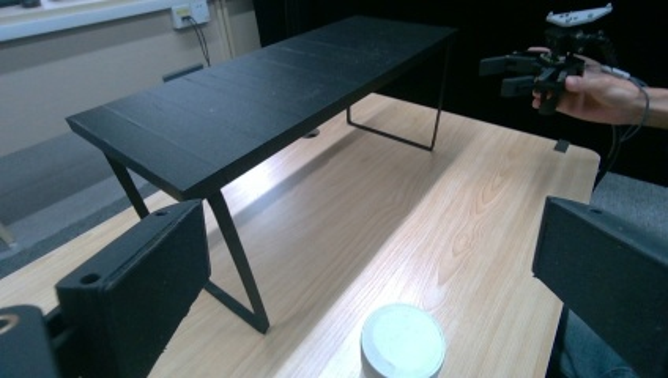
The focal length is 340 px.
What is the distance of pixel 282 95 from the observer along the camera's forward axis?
32.8 cm

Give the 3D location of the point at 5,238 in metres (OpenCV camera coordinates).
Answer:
(-1.240, 0.184, 1.282)

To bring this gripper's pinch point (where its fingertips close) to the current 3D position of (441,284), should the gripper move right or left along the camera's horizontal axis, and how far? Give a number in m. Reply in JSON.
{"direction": "right", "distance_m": 0.113}

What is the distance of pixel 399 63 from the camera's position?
38.8 centimetres

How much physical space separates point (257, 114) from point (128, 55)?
1.365 meters

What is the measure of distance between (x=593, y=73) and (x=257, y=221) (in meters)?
0.491

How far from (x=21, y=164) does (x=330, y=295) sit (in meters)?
1.803

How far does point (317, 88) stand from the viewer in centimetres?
33.9

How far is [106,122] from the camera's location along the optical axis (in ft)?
0.973

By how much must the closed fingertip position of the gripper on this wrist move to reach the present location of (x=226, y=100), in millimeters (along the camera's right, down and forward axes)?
(-112, -92, 209)

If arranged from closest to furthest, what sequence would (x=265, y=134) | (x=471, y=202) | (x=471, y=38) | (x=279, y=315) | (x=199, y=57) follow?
(x=265, y=134) → (x=279, y=315) → (x=471, y=202) → (x=471, y=38) → (x=199, y=57)

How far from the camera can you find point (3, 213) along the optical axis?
140.6cm

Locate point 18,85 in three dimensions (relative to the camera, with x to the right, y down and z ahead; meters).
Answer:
(-1.067, -0.351, 1.147)

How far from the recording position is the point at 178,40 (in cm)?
145.3

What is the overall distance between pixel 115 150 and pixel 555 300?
445 millimetres

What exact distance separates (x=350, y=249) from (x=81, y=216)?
55.56 inches

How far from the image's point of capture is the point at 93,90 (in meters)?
1.305

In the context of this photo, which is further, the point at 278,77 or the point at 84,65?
the point at 84,65

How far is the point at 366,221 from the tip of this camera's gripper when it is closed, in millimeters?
371

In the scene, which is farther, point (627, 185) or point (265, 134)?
point (627, 185)

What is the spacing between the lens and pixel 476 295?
1.233 feet

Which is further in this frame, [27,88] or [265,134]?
[27,88]

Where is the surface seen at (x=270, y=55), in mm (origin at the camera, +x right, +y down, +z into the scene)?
(-82, -170, 433)

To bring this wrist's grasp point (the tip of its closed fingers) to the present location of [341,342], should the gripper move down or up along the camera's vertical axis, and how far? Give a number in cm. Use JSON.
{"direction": "down", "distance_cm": 14.5}

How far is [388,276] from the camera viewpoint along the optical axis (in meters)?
0.402

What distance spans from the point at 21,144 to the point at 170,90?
1.285 metres

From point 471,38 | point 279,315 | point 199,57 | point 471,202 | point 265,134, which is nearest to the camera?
point 265,134
